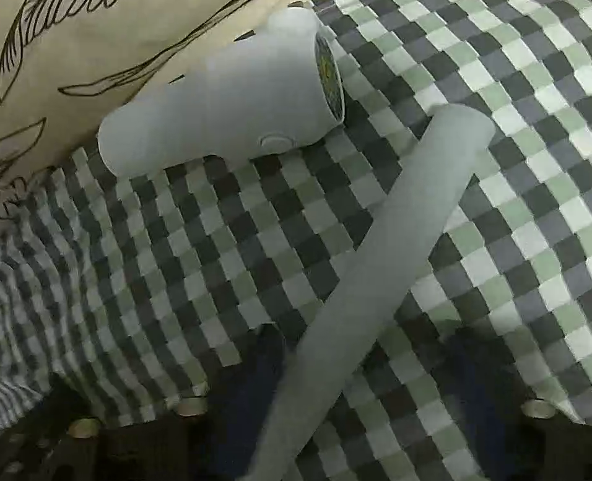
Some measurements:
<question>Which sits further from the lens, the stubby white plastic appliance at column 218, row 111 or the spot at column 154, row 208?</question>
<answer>The spot at column 154, row 208.</answer>
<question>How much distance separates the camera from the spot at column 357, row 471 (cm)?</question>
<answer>11.9 cm.</answer>
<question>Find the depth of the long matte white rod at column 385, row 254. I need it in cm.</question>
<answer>11.3 cm.</answer>
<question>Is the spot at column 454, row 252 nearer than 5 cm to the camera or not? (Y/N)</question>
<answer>N.</answer>
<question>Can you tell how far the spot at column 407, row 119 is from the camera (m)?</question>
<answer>0.126 m.</answer>
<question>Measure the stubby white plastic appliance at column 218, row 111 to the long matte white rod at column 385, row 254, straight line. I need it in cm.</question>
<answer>7.0 cm.</answer>
